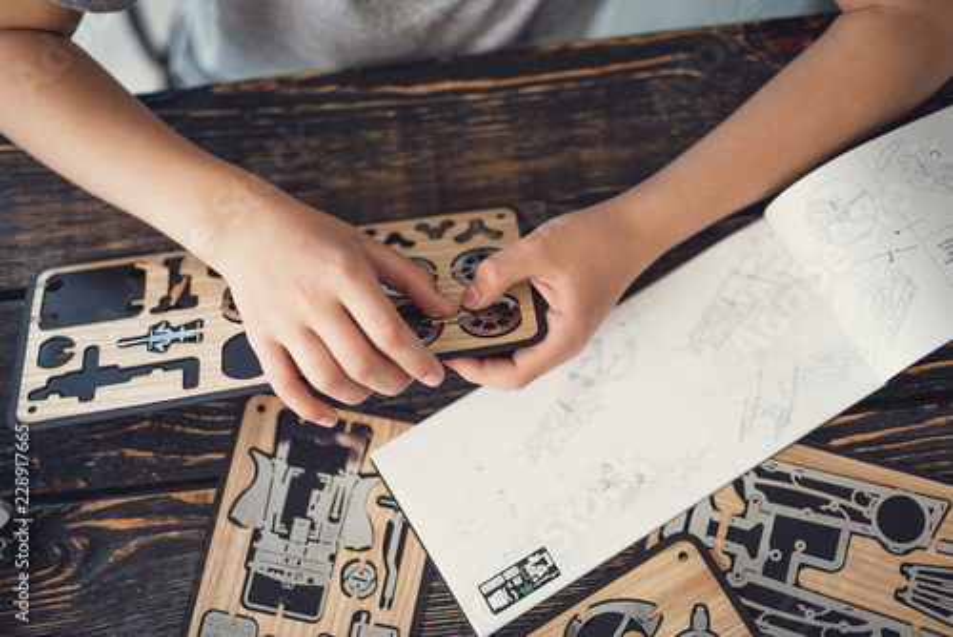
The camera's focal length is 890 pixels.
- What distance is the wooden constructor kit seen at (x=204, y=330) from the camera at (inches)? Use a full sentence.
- In this image, the depth of the wooden constructor kit seen at (x=204, y=330) is roughly 17 in.
